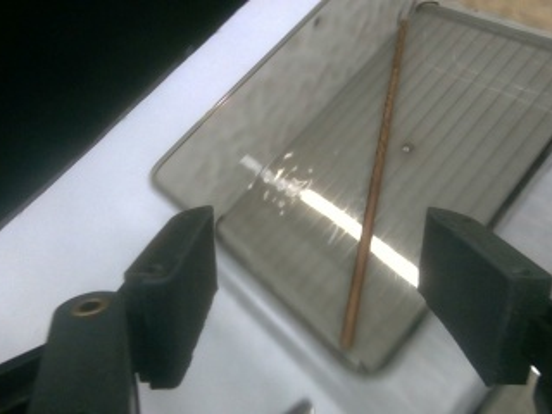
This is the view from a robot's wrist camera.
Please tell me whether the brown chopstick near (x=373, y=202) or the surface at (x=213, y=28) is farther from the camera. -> surface at (x=213, y=28)
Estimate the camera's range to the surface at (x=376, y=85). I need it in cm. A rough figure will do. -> 28
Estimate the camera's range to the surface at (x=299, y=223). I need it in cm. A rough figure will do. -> 25
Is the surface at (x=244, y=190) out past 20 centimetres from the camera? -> yes
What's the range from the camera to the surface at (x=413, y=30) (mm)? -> 295
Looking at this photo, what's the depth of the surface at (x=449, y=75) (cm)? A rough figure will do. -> 27
